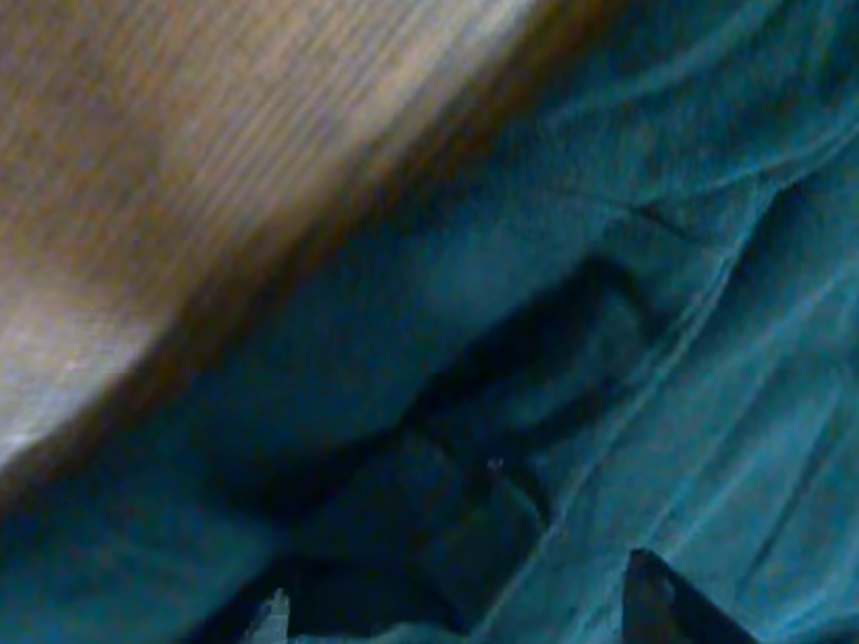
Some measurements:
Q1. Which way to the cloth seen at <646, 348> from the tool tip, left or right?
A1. Looks like right.

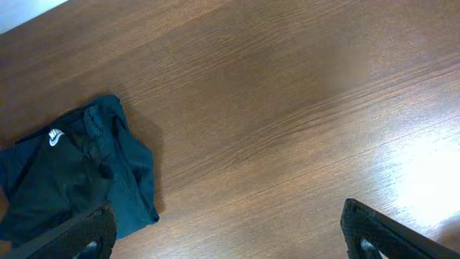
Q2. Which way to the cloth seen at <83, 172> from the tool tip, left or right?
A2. Looks like left.

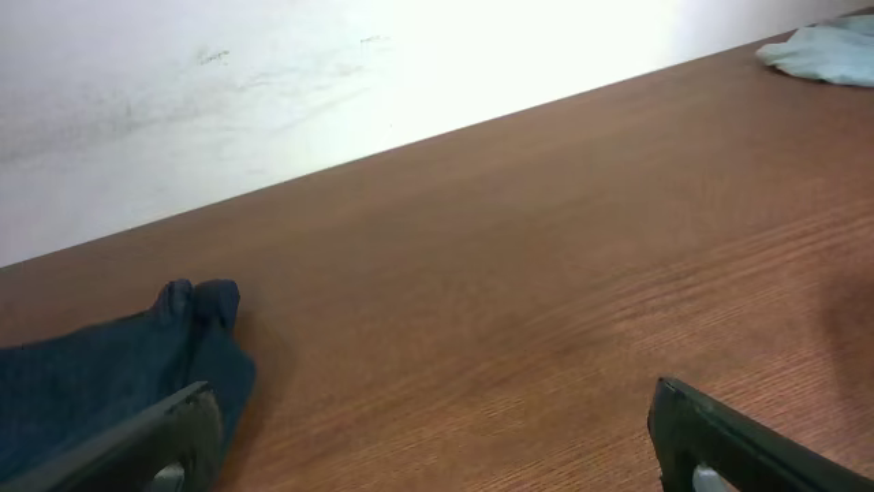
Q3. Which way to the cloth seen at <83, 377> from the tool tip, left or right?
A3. Looks like left.

